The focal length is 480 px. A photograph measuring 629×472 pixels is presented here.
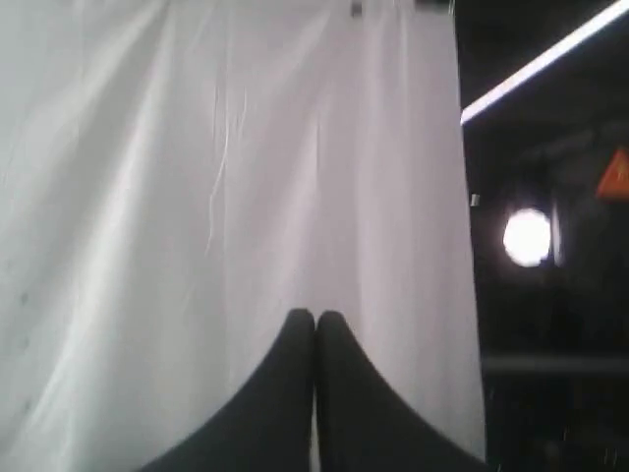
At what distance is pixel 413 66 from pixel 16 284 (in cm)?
53.7

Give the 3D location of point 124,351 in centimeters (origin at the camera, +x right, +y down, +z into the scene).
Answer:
(-20.3, 14.8, 52.5)

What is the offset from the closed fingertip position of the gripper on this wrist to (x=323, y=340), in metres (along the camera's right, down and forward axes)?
(0.003, -0.006, -0.021)

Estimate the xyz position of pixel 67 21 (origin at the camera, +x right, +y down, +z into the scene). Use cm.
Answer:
(-28.5, -22.3, 56.5)

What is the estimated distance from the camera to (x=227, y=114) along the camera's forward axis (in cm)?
58.9

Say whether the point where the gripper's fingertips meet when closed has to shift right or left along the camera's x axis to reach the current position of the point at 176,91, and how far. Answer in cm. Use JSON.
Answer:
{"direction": "left", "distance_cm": 16.2}

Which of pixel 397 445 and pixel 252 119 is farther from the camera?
pixel 252 119

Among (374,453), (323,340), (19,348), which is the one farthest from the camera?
(19,348)

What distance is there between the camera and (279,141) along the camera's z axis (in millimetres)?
597

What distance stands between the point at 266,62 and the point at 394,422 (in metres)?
0.589

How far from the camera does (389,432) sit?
0.068 metres

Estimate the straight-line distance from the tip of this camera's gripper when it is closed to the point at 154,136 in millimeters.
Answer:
494

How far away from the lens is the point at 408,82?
0.632 metres

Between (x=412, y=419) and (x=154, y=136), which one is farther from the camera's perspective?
(x=154, y=136)

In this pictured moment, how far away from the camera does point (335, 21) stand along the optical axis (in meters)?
0.634

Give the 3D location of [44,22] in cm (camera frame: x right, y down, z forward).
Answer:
(-30.9, -22.0, 56.1)

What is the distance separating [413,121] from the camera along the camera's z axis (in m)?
0.625

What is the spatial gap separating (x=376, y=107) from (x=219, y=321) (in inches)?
12.89

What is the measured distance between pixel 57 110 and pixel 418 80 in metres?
0.437

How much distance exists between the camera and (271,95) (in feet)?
1.982

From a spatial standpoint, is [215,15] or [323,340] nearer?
[323,340]

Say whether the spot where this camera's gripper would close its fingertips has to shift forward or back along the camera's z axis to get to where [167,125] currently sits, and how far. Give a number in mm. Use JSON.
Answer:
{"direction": "forward", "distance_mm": 449}

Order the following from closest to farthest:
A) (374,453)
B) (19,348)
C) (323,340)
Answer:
(374,453) → (323,340) → (19,348)

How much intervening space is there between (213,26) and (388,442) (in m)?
0.608

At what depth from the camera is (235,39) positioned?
1.973 ft

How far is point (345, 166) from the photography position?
0.604 metres
